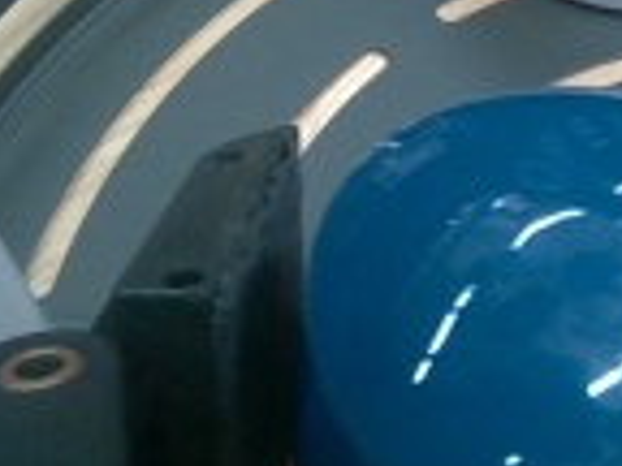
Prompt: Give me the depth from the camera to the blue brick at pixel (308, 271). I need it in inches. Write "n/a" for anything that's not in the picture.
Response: n/a

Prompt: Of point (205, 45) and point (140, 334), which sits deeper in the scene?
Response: point (205, 45)

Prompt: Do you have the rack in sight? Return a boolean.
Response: true

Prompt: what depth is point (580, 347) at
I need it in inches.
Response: 2.8 in

